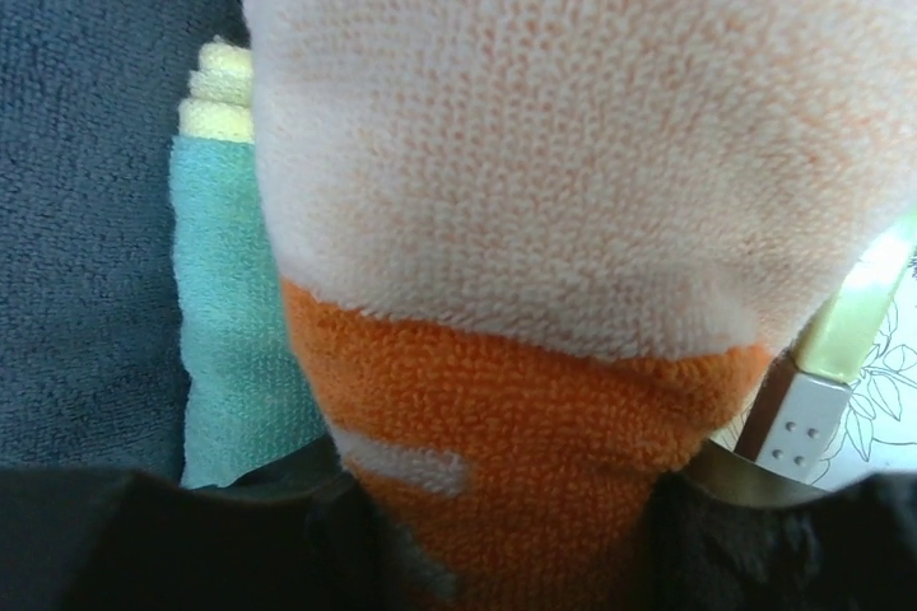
Input: Which direction and how far sideways to align the fingertips with the towel at x=251, y=410? Answer in a sentence.
Output: The lateral offset of the towel at x=251, y=410 from the gripper fingertips is 0.048 metres to the left.
